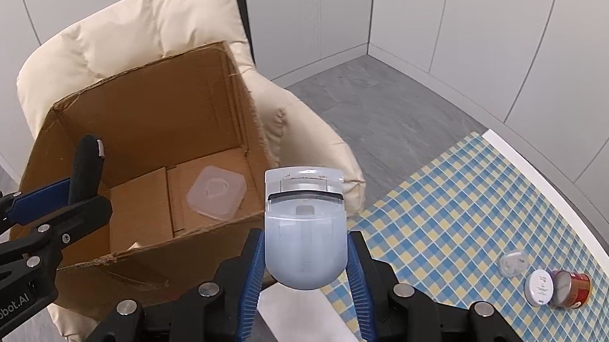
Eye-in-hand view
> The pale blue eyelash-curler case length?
Looks like 57 mm.
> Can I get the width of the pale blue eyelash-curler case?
About 36 mm.
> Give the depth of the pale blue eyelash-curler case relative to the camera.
Close to 115 mm.
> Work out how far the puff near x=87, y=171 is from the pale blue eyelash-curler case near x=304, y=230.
Around 124 mm.
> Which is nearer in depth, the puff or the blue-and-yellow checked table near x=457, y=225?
The puff is nearer.
